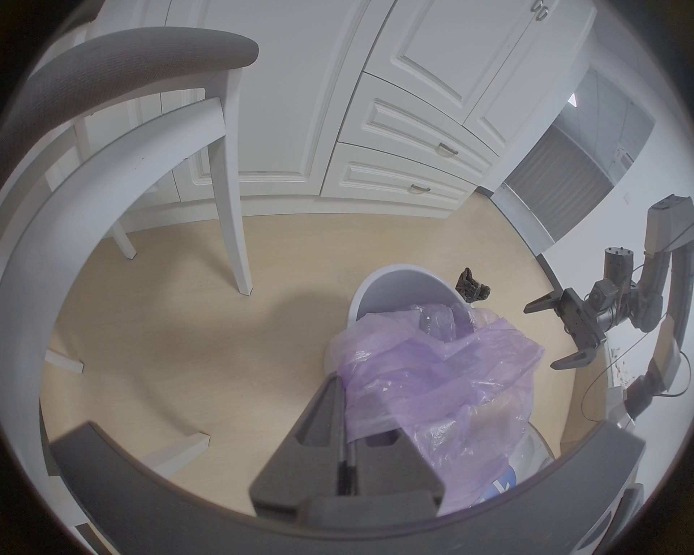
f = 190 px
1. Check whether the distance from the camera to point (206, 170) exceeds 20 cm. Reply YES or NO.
YES
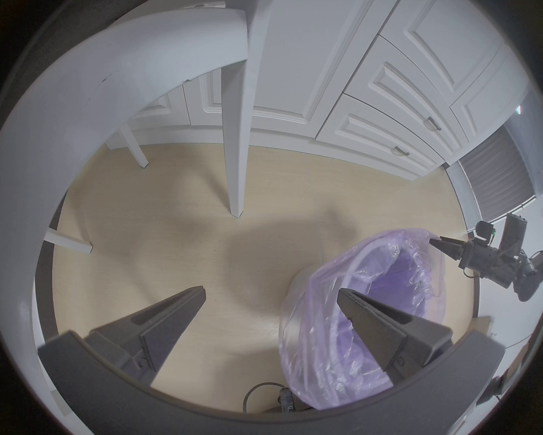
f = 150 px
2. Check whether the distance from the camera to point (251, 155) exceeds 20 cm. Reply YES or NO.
YES
